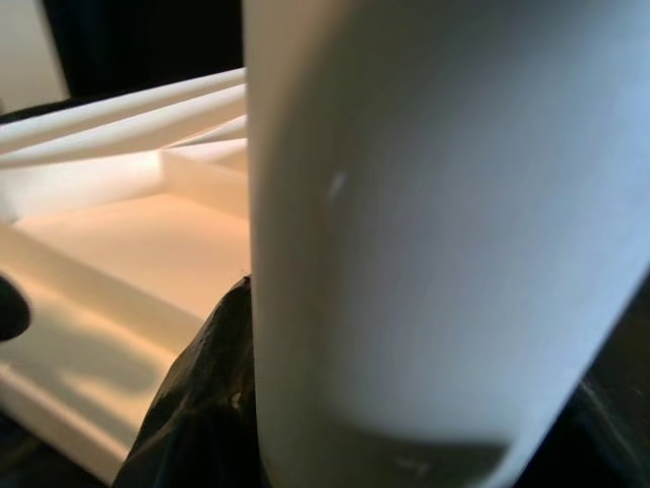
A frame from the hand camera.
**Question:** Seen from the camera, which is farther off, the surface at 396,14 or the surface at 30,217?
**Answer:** surface at 30,217

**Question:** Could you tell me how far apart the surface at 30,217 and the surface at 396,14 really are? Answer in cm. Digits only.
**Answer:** 29.4

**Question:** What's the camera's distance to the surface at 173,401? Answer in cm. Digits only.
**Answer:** 6.1

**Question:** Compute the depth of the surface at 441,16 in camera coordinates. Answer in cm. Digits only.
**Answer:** 4.4

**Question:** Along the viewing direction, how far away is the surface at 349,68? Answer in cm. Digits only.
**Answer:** 4.8

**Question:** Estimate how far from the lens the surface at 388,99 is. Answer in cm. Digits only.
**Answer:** 4.7

